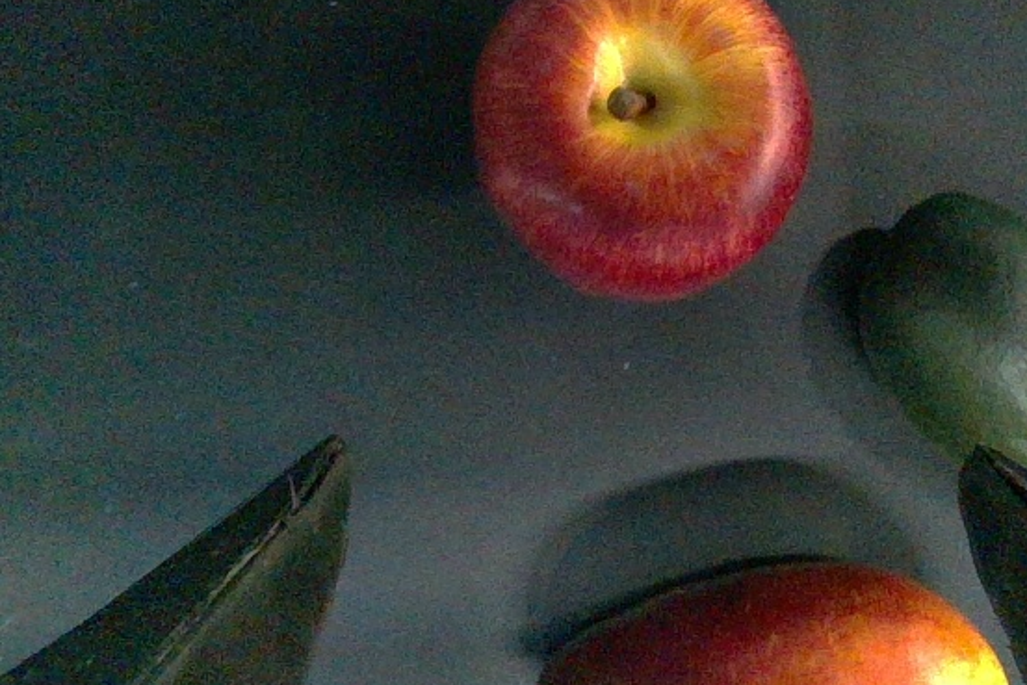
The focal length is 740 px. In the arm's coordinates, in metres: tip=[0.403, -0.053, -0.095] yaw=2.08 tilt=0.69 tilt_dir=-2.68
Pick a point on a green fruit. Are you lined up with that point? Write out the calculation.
Green fruit: at (1013, 342)
Going straight down, the gripper lands at: (602, 445)
Error right in the picture ≈ 0.095 m
Error up in the picture ≈ 0.026 m
Picture right, in the arm's axes = (cos(yaw), sin(yaw)) = (cos(2.08), sin(2.08)) = (-0.487, 0.873)
Picture up, in the arm's axes = (-sin(yaw), cos(yaw)) = (-0.873, -0.487)
Move = error right × picture right + error up × picture up = 0.095 × (-0.487, 0.873) + 0.026 × (-0.873, -0.487) = (-0.069, 0.070) m
New position = tip + move = (0.403, -0.053) + (-0.069, 0.070) = (0.334, 0.017) m
Length of the move = √((-0.069)² + 0.070²) = 0.098 m
Lined up (within 0.02 m)? 0.098 ≥ 0.02, so no
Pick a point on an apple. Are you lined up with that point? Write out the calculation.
Apple: at (641, 121)
Going straight down, the gripper lands at: (602, 445)
Error right in the picture ≈ 0.003 m
Error up in the picture ≈ 0.068 m
Picture right, in the arm's axes = (cos(yaw), sin(yaw)) = (cos(2.08), sin(2.08)) = (-0.487, 0.873)
Picture up, in the arm's axes = (-sin(yaw), cos(yaw)) = (-0.873, -0.487)
Move = error right × picture right + error up × picture up = 0.003 × (-0.487, 0.873) + 0.068 × (-0.873, -0.487) = (-0.061, -0.030) m
New position = tip + move = (0.403, -0.053) + (-0.061, -0.030) = (0.342, -0.083) m
Length of the move = √((-0.061)² + (-0.030)²) = 0.068 m
Lined up (within 0.02 m)? 0.068 ≥ 0.02, so no
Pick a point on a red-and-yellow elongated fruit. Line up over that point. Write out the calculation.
Red-and-yellow elongated fruit: at (780, 656)
Going straight down, the gripper lands at: (602, 445)
Error right in the picture ≈ 0.042 m
Error up in the picture ≈ -0.048 m
Picture right, in the arm's axes = (cos(yaw), sin(yaw)) = (cos(2.08), sin(2.08)) = (-0.487, 0.873)
Picture up, in the arm's axes = (-sin(yaw), cos(yaw)) = (-0.873, -0.487)
Move = error right × picture right + error up × picture up = 0.042 × (-0.487, 0.873) + (-0.048) × (-0.873, -0.487) = (0.021, 0.060) m
New position = tip + move = (0.403, -0.053) + (0.021, 0.060) = (0.424, 0.007) m
Length of the move = √(0.021² + 0.060²) = 0.064 m
Lined up already (within 0.02 m)? 0.064 ≥ 0.02, so no
